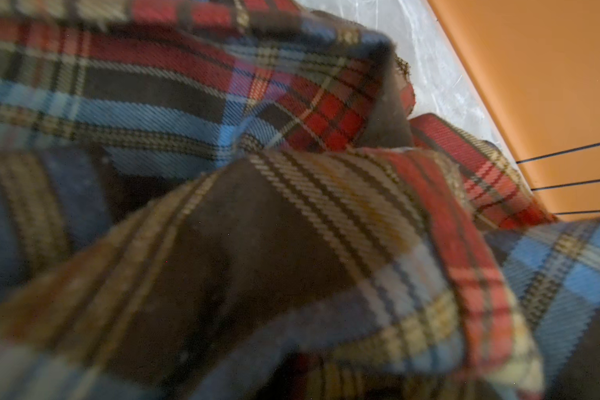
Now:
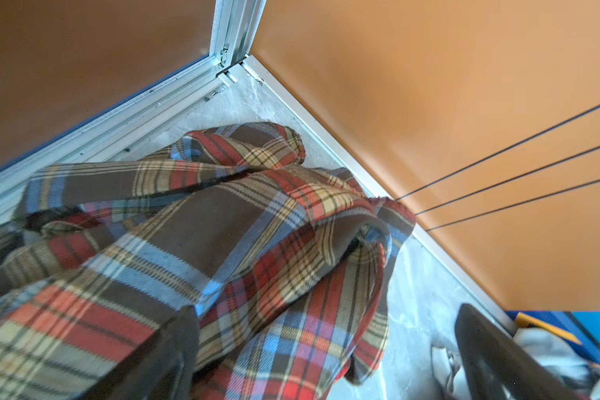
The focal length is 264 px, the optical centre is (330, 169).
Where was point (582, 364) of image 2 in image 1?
out of view
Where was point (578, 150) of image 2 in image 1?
out of view
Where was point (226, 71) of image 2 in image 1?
out of view
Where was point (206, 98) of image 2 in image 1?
out of view
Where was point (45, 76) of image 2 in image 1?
out of view
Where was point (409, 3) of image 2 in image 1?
out of view
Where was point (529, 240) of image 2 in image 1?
out of view
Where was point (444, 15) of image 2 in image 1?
out of view
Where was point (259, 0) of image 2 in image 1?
out of view
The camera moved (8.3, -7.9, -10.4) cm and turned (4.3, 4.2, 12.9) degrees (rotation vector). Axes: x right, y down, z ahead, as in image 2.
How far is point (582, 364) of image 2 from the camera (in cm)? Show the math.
Same point in image 1: out of view, so can't triangulate
Depth by eye ≈ 41.0 cm
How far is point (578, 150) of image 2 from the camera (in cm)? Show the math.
Same point in image 1: out of view, so can't triangulate
Depth by eye ≈ 26.2 cm
